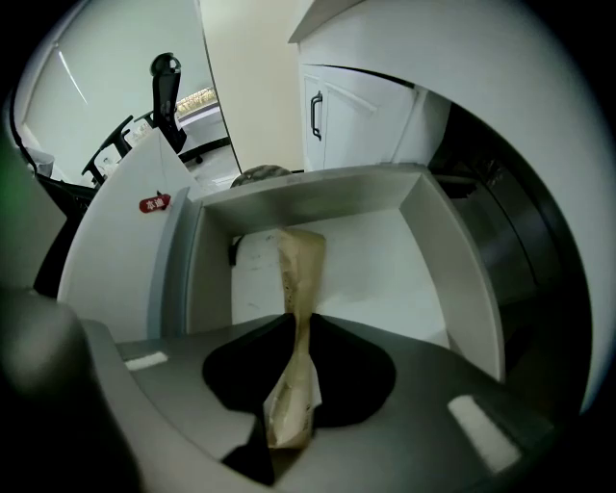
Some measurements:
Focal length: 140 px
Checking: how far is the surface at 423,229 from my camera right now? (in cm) Approximately 12.8cm
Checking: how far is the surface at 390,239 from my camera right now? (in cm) Approximately 14.7cm
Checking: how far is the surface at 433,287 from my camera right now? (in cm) Approximately 12.0cm
